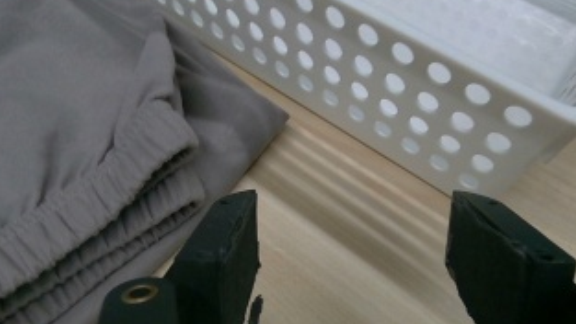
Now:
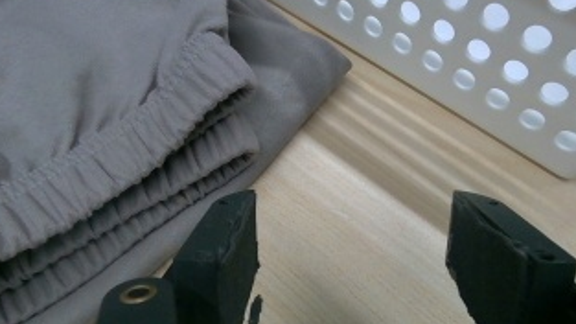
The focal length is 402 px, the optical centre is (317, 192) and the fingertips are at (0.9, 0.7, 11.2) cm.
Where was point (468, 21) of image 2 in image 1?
[376, 85]
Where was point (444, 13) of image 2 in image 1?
[357, 78]
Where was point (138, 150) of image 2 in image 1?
[96, 205]
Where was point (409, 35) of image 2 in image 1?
[335, 92]
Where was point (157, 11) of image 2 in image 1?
[119, 74]
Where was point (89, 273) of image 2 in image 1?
[56, 313]
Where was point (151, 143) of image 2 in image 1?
[107, 199]
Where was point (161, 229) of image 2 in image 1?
[120, 270]
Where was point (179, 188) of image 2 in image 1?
[134, 235]
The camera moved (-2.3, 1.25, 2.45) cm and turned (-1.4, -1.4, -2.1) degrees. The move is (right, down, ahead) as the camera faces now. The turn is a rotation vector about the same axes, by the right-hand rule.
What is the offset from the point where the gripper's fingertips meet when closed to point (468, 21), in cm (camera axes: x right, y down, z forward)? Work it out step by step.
Match in image 1: (376, 85)
Lens distortion: small
With the camera's turn undone = (376, 85) rotated by (1.4, 1.4, 2.1) degrees = (391, 76)
Disparity in x = 391 - 468 = -77 px
Pixels from centre = 391 - 317 = 74 px
Depth = (focal length * move right - pixels from centre * move ahead) / disparity = (402 * (-2.3) - 74 * 2.45) / (-77) = (-924.6 - 181.3) / (-77) = -1105.9 / (-77) = 14.4 cm
Right of the camera = (x - centre x) * depth / focal length = (468 - 317) * 14.4 / 402 = 5.4 cm
Down from the camera = (y - centre y) * depth / focal length = (21 - 192) * 14.4 / 402 = -6.1 cm
From the fingertips = (right, down, depth) - fingertips = (5.4, -6.1, 14.4) - (0.9, 0.7, 11.2) = (4.5, -6.8, 3.2) cm
Between the fingers? no
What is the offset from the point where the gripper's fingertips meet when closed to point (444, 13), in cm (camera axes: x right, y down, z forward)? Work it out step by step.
Match in image 1: (357, 78)
Lens distortion: small
With the camera's turn undone = (357, 78) rotated by (1.4, 1.4, 2.1) degrees = (372, 69)
Disparity in x = 372 - 444 = -72 px
Pixels from centre = 372 - 317 = 55 px
Depth = (focal length * move right - pixels from centre * move ahead) / disparity = (402 * (-2.3) - 55 * 2.45) / (-72) = (-924.6 - 134.75) / (-72) = -1059.35 / (-72) = 14.7 cm
Right of the camera = (x - centre x) * depth / focal length = (444 - 317) * 14.7 / 402 = 4.6 cm
Down from the camera = (y - centre y) * depth / focal length = (13 - 192) * 14.7 / 402 = -6.5 cm
From the fingertips = (right, down, depth) - fingertips = (4.6, -6.5, 14.7) - (0.9, 0.7, 11.2) = (3.7, -7.2, 3.5) cm
Between the fingers? no
